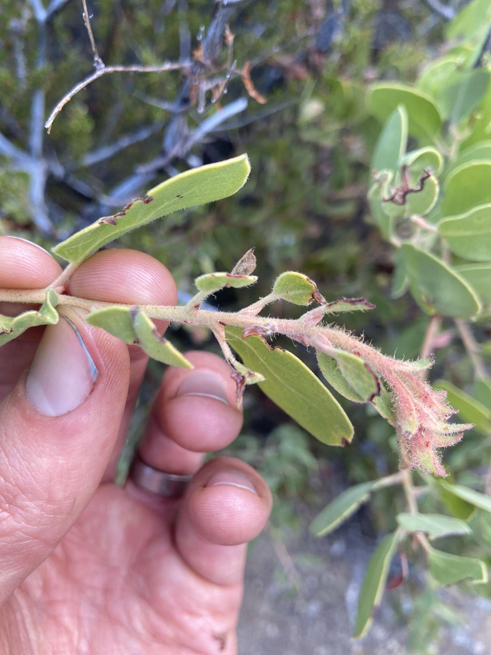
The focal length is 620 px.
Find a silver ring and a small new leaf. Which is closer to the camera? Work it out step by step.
Silver ring: pixel (157, 479), depth ≈ 16.5 cm
Small new leaf: pixel (293, 388), depth ≈ 10.1 cm
Comparison: 10.1 < 16.5
Answer: small new leaf
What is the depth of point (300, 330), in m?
0.093
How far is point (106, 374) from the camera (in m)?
0.108
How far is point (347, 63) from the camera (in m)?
0.185
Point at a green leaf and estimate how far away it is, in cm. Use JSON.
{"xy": [159, 203], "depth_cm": 8.8}
